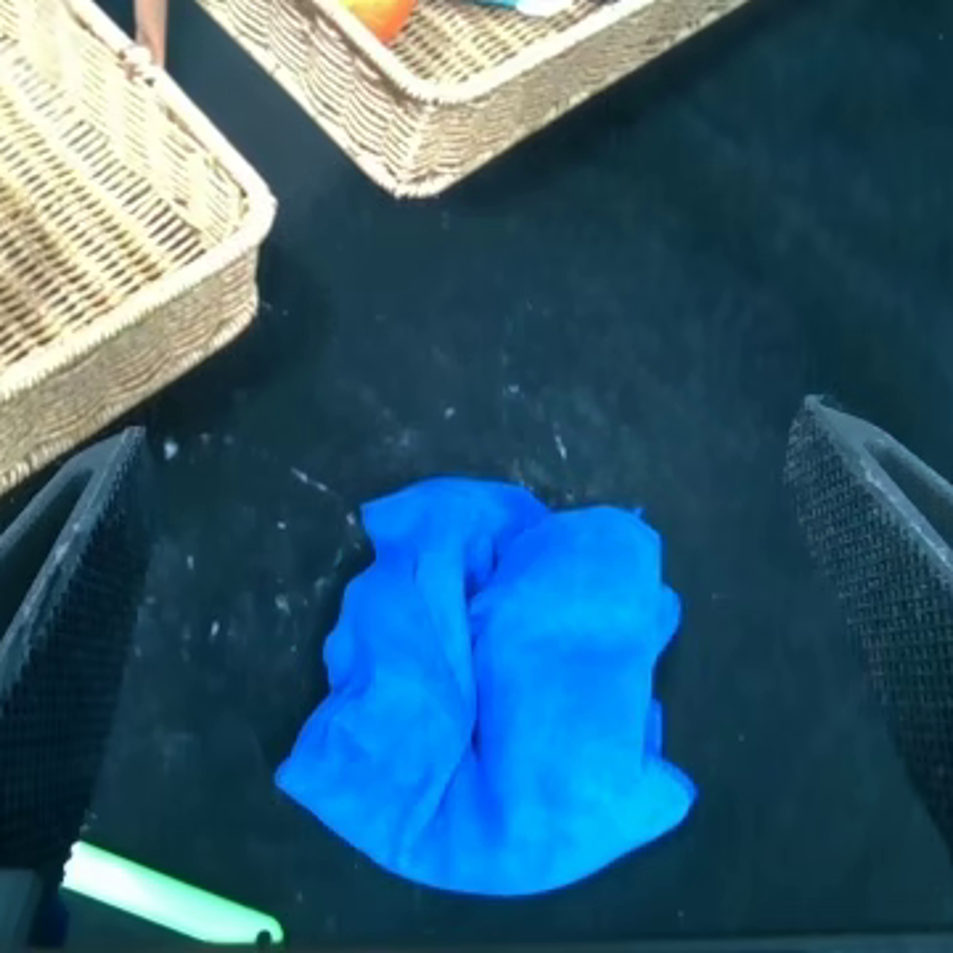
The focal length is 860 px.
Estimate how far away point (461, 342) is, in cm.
41.6
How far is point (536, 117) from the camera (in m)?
0.47
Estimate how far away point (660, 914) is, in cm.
32.6
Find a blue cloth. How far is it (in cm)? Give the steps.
Pixel: (480, 769)
Endpoints: (463, 890), (547, 510)
Size in pixels = sqrt((547 - 463)^2 + (890 - 510)^2) = 389 px
Actual size ≈ 14.3 cm
Distance = focal length * actual size / size in pixels = 860 * 14.3 / 389 = 31.6 cm
